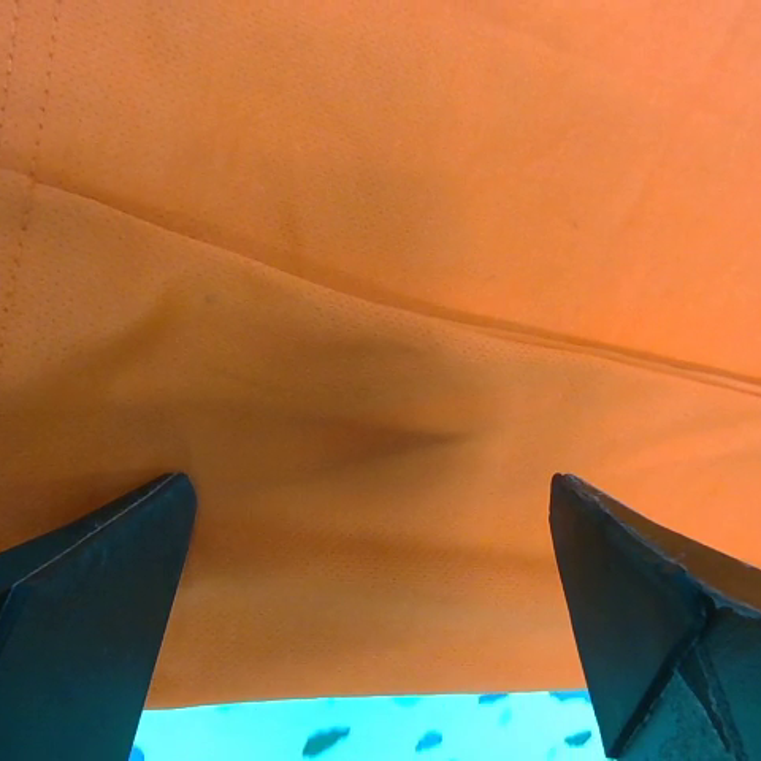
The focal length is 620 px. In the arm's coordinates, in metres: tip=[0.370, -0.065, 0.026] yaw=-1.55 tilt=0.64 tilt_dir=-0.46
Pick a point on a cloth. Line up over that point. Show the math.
Cloth: pixel (371, 265)
Where the gripper would land: (348, 459)
Error right in the image: about 0.006 m
Error up in the image: about 0.051 m
Image right, in the arm's axes = (cos(yaw), sin(yaw)) = (cos(-1.55), sin(-1.55)) = (0.021, -1.000)
Image up, in the arm's axes = (-sin(yaw), cos(yaw)) = (1.000, 0.021)
Move = error right * image right + error up * image up = 0.006 * (0.021, -1.000) + 0.051 * (1.000, 0.021) = (0.051, -0.005) m
Goal = tip + move = (0.370, -0.065) + (0.051, -0.005) = (0.421, -0.070) m
Distance to move = sqrt(0.051^2 + (-0.005)^2) = 0.051 m
Lined up already (within 0.02 m)? 0.051 >= 0.02, so no
